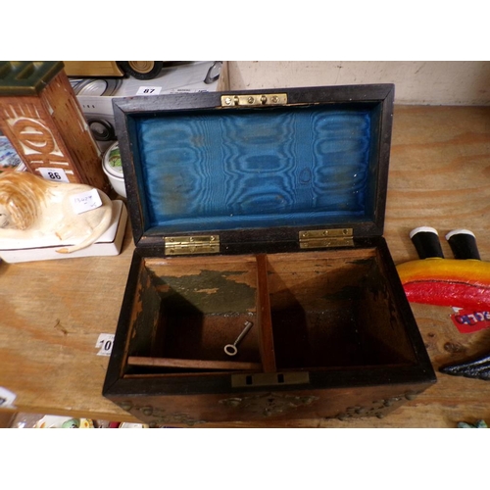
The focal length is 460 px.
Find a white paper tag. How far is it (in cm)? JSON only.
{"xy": [85, 201], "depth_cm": 39.9}
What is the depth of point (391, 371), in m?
0.30
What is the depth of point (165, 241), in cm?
36.8
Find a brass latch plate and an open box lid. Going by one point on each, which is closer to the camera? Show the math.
Brass latch plate: pixel (254, 100), depth ≈ 32.3 cm
Open box lid: pixel (256, 163), depth ≈ 36.3 cm
Comparison: 32.3 < 36.3
Closer: brass latch plate
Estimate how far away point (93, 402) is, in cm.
33.9
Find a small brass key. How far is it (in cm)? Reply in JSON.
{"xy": [233, 346], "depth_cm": 39.3}
